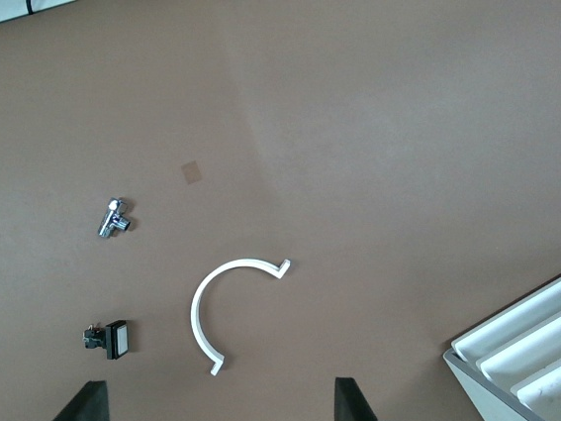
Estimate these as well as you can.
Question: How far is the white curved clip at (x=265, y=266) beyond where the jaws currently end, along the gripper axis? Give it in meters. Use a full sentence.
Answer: Along where the gripper points, the separation between its tips and the white curved clip at (x=265, y=266) is 0.382 m.

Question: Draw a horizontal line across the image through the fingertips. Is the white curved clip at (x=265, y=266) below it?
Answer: No.

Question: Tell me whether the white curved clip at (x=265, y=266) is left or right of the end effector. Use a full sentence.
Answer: In this image, the white curved clip at (x=265, y=266) sits on the gripper's right.

